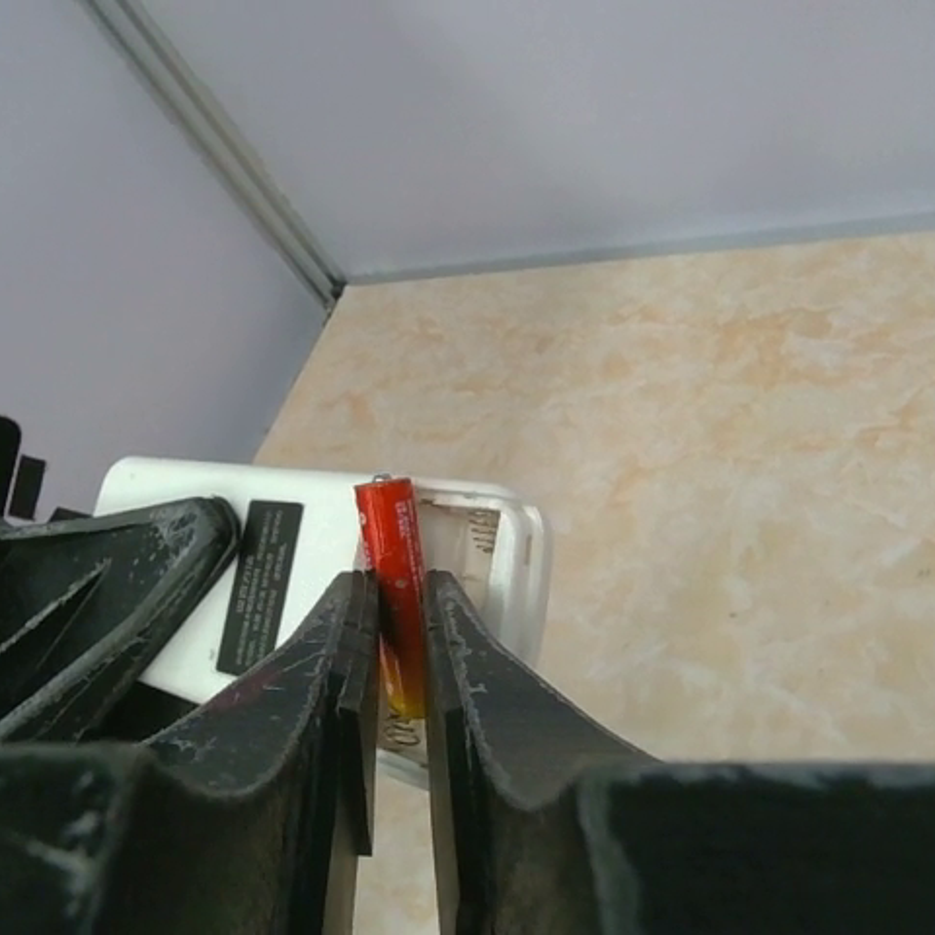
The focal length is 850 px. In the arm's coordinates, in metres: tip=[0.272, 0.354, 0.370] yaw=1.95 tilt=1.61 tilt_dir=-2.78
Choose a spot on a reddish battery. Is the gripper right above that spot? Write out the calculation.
Reddish battery: pixel (386, 505)
Going straight down, the gripper lands at: (396, 589)
Gap right in the picture ≈ 0.006 m
Gap up in the picture ≈ 0.006 m
Picture right, in the arm's axes = (cos(yaw), sin(yaw)) = (cos(1.95), sin(1.95)) = (-0.370, 0.929)
Picture up, in the arm's axes = (-sin(yaw), cos(yaw)) = (-0.929, -0.370)
Move = gap right × picture right + gap up × picture up = 0.006 × (-0.370, 0.929) + 0.006 × (-0.929, -0.370) = (-0.008, 0.003) m
Goal = tip + move = (0.272, 0.354) + (-0.008, 0.003) = (0.264, 0.357) m
Length of the move = √((-0.008)² + 0.003²) = 0.009 m
Lined up (within 0.02 m)? 0.009 < 0.02, so yes
